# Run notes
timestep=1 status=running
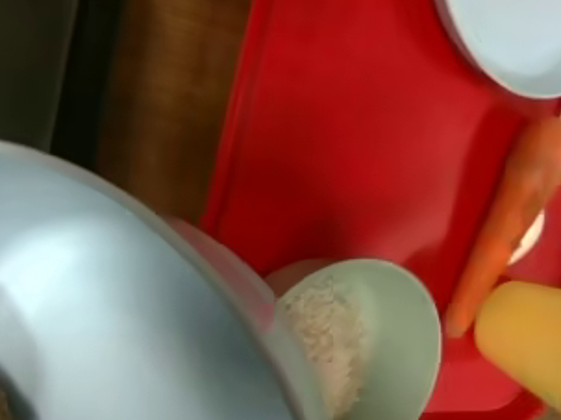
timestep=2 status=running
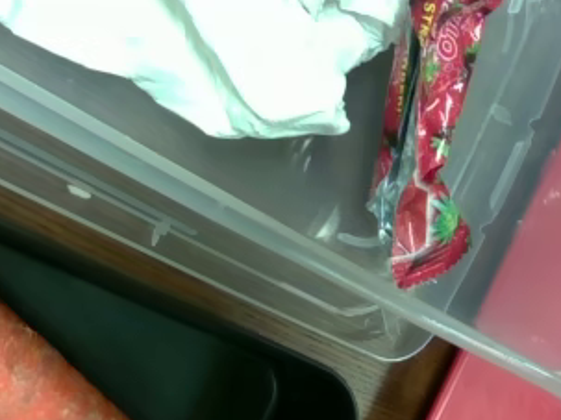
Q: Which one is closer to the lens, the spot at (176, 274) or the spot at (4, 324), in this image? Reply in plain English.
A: The spot at (4, 324), by the look of it.
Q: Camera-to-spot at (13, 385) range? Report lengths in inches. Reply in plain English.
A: Maybe 6.1 inches.
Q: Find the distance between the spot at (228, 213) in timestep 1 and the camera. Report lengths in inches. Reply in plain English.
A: It's about 11.5 inches away.
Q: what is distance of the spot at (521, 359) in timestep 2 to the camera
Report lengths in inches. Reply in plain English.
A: Maybe 5.3 inches.
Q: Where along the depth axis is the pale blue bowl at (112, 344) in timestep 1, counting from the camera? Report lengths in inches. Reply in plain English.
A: The pale blue bowl at (112, 344) in timestep 1 sits about 5.5 inches away.
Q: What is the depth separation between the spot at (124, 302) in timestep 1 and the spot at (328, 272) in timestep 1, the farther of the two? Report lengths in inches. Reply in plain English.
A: That's about 6.0 inches.
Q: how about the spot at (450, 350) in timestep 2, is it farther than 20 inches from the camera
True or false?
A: false
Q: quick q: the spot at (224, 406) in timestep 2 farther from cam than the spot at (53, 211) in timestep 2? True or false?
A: true
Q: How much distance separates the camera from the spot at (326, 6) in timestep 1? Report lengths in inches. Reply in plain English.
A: Looks like 11.6 inches.
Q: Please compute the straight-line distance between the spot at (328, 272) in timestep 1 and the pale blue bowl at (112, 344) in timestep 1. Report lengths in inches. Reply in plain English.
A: Straight line: 6.4 inches.
